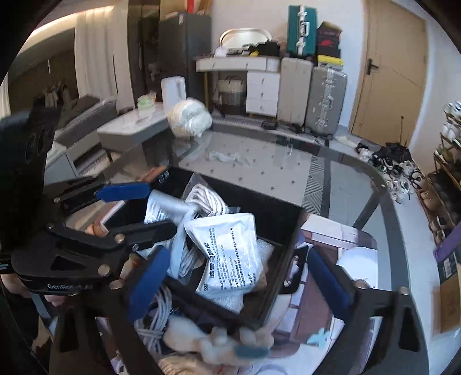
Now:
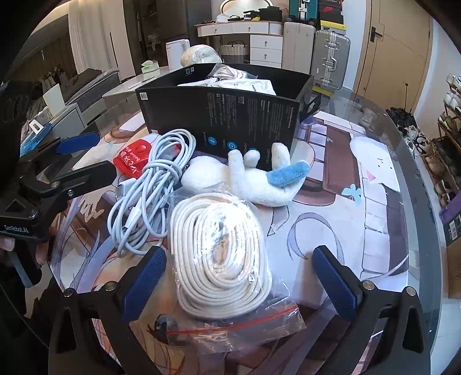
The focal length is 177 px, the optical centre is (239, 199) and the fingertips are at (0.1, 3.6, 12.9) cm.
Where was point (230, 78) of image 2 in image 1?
[207, 213]
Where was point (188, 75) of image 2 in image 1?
[161, 183]
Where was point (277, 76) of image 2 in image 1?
[264, 209]
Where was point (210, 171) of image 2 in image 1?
[183, 341]
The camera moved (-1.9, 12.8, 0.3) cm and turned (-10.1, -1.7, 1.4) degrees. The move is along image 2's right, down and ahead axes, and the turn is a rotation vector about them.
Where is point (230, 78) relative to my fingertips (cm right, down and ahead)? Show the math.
Match in image 1: (207, 213)
Lens distortion: too large to triangulate
Depth: about 17.9 cm
Right of the camera: about -1.0 cm
Down from the camera: about -14.7 cm
From the fingertips = (right, down, depth) - fingertips = (-1.0, -14.7, 17.9) - (0.1, 3.6, 12.9) = (-1.1, -18.3, 5.0) cm
Between the fingers? no
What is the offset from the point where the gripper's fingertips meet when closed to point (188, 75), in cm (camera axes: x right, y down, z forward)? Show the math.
Match in image 1: (161, 183)
Lens distortion: too large to triangulate
Depth: about 20.5 cm
Right of the camera: about -7.5 cm
Down from the camera: about -18.2 cm
From the fingertips = (right, down, depth) - fingertips = (-7.5, -18.2, 20.5) - (0.1, 3.6, 12.9) = (-7.6, -21.8, 7.6) cm
Between the fingers? no
